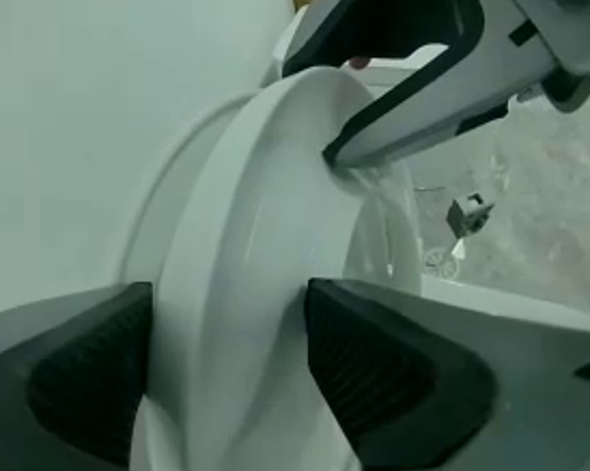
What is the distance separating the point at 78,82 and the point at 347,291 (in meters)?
0.414

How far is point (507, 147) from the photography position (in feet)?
3.610

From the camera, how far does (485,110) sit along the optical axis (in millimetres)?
103

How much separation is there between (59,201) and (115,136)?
0.427 ft

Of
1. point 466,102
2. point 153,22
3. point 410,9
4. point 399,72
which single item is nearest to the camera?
point 466,102

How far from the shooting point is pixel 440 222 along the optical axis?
982 millimetres

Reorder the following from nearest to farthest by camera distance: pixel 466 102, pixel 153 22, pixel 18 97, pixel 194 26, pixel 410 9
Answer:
pixel 466 102, pixel 410 9, pixel 18 97, pixel 153 22, pixel 194 26

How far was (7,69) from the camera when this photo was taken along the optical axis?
0.223 meters

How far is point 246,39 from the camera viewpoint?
779 millimetres

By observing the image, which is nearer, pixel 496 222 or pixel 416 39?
pixel 416 39

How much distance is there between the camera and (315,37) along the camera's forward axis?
13.8 centimetres

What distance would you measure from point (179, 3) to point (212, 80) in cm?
20.1

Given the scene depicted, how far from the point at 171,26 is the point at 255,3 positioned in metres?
0.460

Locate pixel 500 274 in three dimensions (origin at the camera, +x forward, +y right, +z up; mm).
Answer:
(887, 563, -132)

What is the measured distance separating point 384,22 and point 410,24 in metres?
0.015

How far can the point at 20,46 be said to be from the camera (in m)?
0.226

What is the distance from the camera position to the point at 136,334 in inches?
3.16

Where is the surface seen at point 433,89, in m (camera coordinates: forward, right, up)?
(0.108, 0.052, 0.050)

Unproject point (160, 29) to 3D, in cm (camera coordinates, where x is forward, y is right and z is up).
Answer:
(43.5, -22.2, 33.9)

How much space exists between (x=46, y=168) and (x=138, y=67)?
223 millimetres

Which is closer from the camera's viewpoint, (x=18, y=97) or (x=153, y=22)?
(x=18, y=97)

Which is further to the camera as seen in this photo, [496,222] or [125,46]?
[496,222]

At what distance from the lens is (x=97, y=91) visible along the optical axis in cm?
35.4
